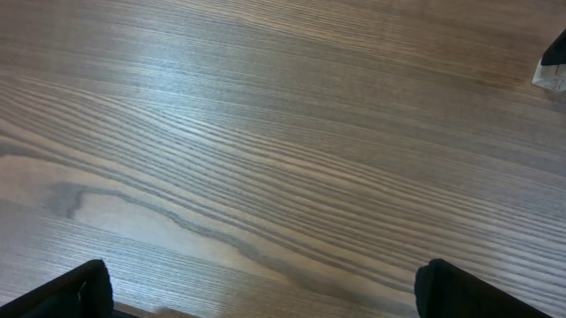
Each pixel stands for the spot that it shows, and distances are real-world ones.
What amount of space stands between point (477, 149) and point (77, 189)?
1.489ft

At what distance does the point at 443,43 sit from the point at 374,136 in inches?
5.05

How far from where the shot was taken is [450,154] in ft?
1.179

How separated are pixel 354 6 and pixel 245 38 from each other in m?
0.129

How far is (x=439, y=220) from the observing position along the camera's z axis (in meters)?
0.355

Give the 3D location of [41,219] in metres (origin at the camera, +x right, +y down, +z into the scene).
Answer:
(-0.287, 0.072, 0.371)

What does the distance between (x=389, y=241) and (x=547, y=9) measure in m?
0.304

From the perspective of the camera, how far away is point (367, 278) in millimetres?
353

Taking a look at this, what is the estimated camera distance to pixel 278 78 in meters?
0.371

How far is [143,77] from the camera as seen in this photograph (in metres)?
0.377

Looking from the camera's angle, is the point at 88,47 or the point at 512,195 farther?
the point at 88,47

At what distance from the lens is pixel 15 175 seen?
14.77 inches

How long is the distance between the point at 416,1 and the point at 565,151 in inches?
8.90

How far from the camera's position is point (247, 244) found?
0.361 meters

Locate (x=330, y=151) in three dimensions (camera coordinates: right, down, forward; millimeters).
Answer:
(52, -8, 364)

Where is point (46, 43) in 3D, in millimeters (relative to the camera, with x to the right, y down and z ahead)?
(-289, -141, 383)

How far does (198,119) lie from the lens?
372mm

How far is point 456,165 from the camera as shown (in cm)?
35.8

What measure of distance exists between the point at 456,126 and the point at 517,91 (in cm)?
7.5
